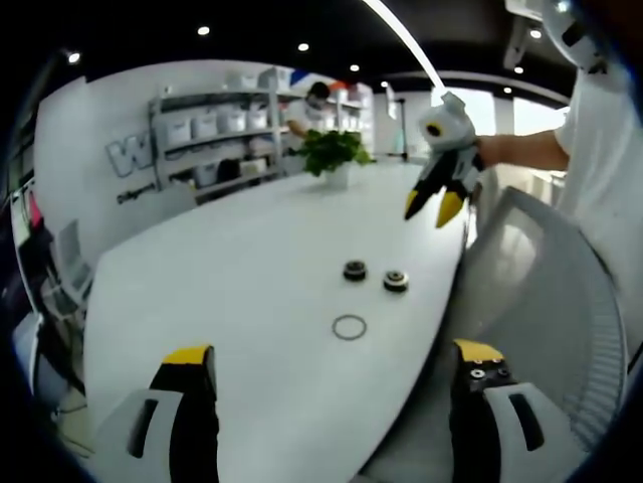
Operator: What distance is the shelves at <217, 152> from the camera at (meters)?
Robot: 2.364
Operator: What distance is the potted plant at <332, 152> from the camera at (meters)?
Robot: 0.895
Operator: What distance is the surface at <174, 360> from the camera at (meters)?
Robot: 0.074
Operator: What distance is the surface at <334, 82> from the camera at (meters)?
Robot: 3.458
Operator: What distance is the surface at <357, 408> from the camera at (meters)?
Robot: 0.171
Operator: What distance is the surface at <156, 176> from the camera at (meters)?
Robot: 1.759
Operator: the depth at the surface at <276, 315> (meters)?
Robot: 0.302
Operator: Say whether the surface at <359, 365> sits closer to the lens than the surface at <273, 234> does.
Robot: Yep
